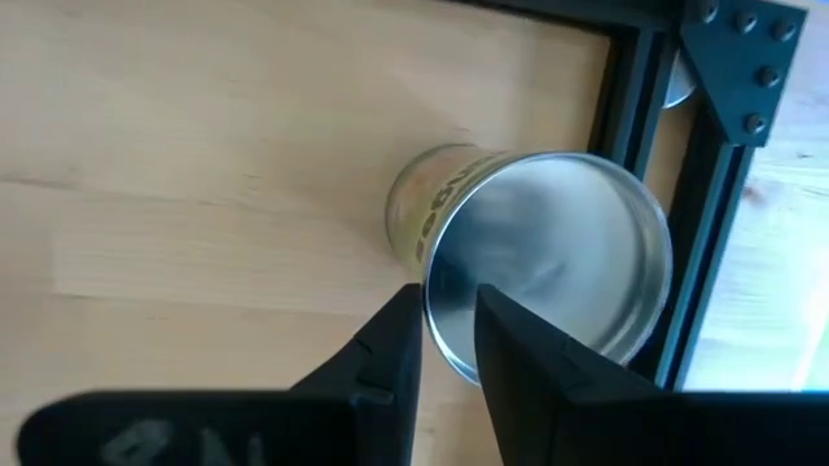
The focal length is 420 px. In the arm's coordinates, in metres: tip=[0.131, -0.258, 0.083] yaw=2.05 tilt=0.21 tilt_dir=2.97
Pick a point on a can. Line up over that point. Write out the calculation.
Can: pixel (539, 224)
Where the gripper would land: (440, 283)
Error right in the image: about 0.030 m
Error up in the image: about 0.017 m
Image right, in the arm's axes = (cos(yaw), sin(yaw)) = (cos(2.05), sin(2.05)) = (-0.461, 0.887)
Image up, in the arm's axes = (-sin(yaw), cos(yaw)) = (-0.887, -0.461)
Move = error right * image right + error up * image up = 0.030 * (-0.461, 0.887) + 0.017 * (-0.887, -0.461) = (-0.029, 0.019) m
Goal = tip + move = (0.131, -0.258) + (-0.029, 0.019) = (0.102, -0.239) m
Length of the move = sqrt((-0.029)^2 + 0.019^2) = 0.035 m
Lined up to begin with (within 0.02 m)? 0.035 >= 0.02, so no
